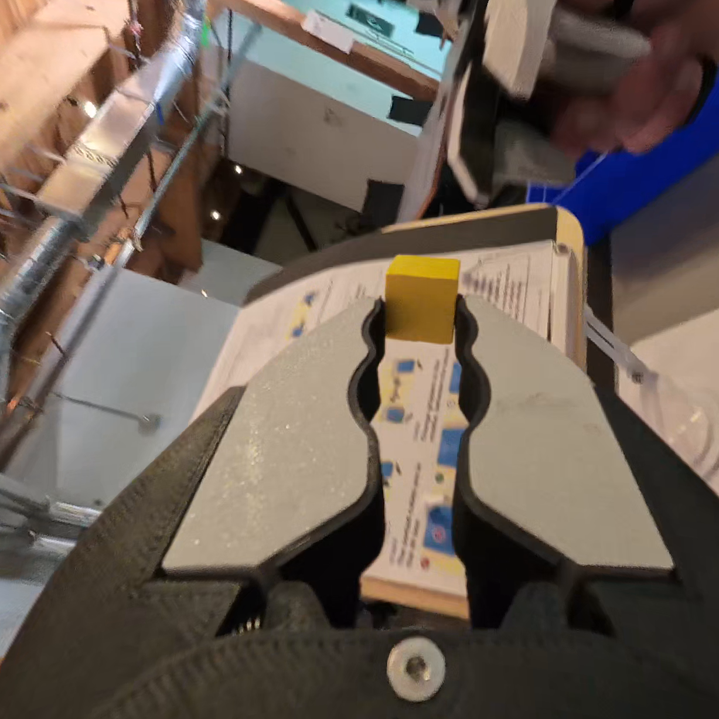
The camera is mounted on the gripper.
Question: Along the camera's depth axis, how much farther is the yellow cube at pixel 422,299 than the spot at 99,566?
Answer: around 0.059 m

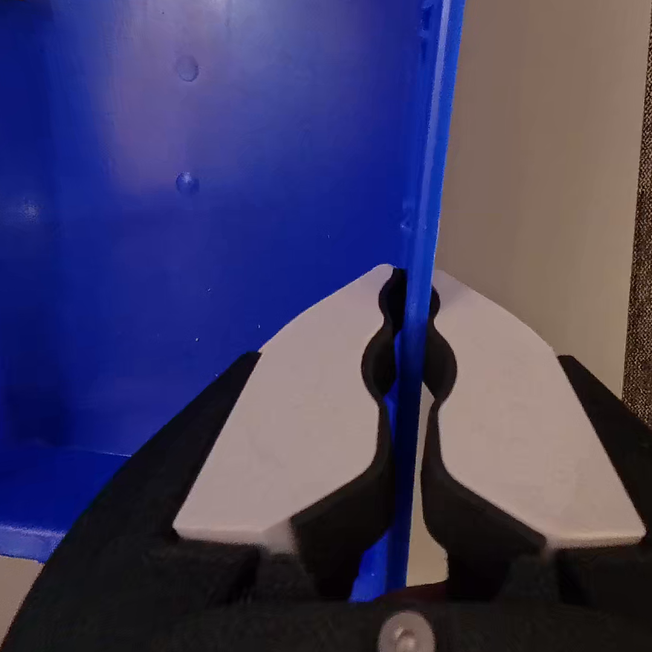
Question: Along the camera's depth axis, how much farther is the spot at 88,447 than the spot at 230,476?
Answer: around 0.185 m

